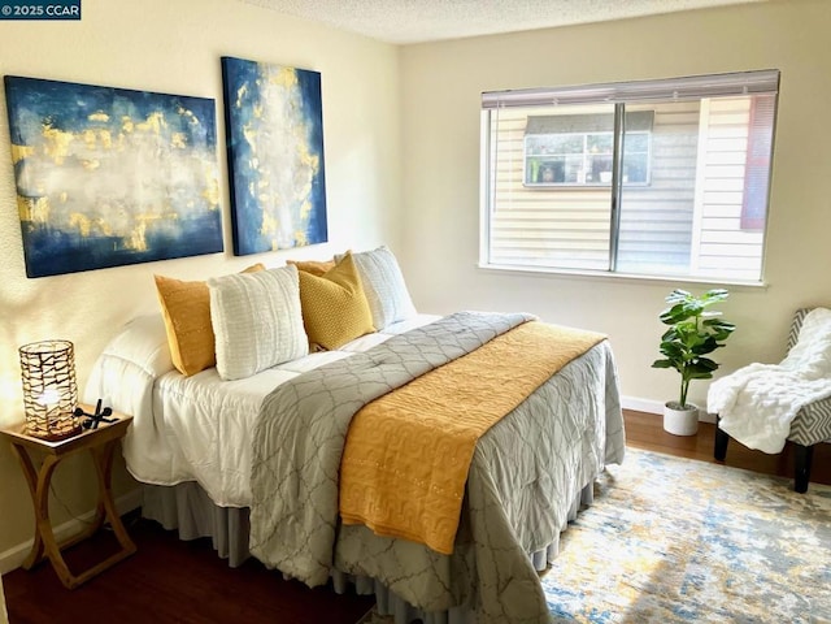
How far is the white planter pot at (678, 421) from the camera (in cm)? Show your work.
Opposite edges: (662, 419), (698, 419)
Real size ≈ 20.6 cm
Apparent size = 698 − 662 = 36 px
Focal length ≈ 670 px
Distance from the camera = focal length × real size / apparent size = 670 × 20.6 / 36 = 383.4 cm
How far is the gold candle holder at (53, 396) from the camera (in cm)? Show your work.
Opposite edges: (45, 340), (54, 440)
Real size ≈ 36.3 cm
Apparent size = √((54 − 45)² + (440 − 340)²) = 100 px
Distance from the camera = focal length × real size / apparent size = 670 × 36.3 / 100 = 243.2 cm
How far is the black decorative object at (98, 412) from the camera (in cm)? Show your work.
Opposite edges: (80, 422), (112, 410)
Real size ≈ 13.1 cm
Apparent size = √((112 − 80)² + (422 − 410)²) = 34 px
Distance from the camera = focal length × real size / apparent size = 670 × 13.1 / 34 = 258.1 cm
